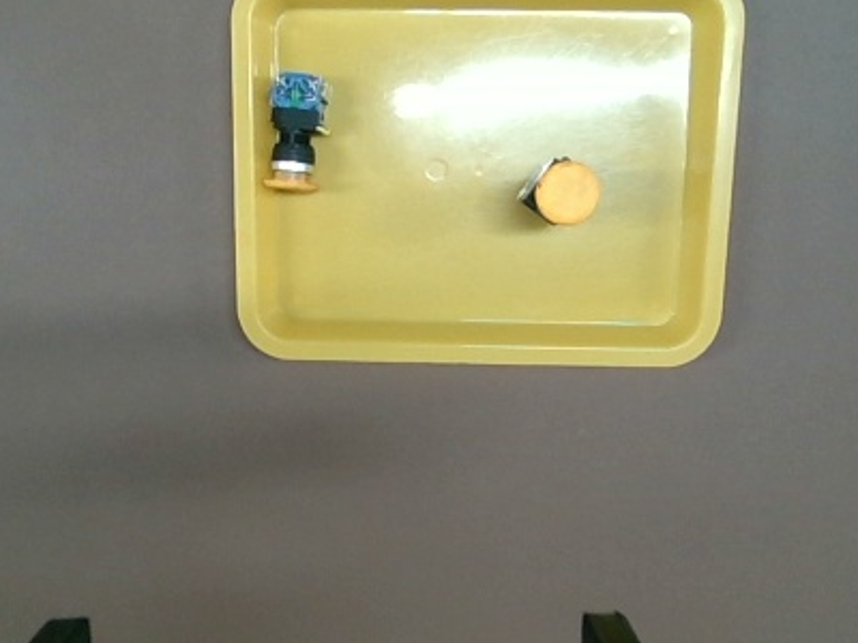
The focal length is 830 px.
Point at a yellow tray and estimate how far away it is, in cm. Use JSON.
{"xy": [470, 73], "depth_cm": 56.9}
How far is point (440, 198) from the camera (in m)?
0.59
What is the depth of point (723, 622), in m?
0.63
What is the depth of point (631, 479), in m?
0.61
